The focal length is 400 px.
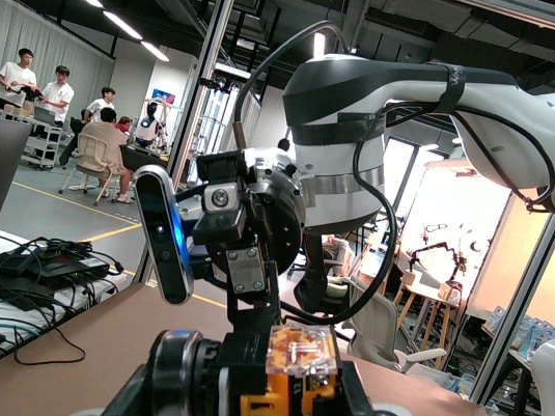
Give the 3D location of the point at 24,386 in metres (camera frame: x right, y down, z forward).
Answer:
(-0.470, 0.331, 0.718)

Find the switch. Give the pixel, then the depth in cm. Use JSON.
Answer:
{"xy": [288, 381], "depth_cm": 12.6}

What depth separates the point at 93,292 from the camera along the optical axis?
1187mm

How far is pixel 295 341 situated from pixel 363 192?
0.855ft

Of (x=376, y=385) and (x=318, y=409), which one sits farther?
(x=376, y=385)

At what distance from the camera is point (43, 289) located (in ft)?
3.484

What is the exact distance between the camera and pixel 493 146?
0.434m

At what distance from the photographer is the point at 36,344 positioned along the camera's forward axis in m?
0.849

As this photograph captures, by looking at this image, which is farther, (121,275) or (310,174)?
(121,275)

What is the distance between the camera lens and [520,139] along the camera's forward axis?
1.380ft

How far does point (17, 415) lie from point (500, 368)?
1.391 metres

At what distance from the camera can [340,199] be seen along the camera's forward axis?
15.32 inches

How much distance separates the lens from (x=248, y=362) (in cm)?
12.9

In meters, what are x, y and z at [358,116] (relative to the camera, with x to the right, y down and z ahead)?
(0.072, -0.081, 0.365)

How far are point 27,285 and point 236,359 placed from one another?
114.6cm

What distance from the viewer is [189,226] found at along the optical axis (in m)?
0.334

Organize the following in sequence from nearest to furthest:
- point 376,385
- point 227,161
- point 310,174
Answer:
point 227,161 → point 310,174 → point 376,385
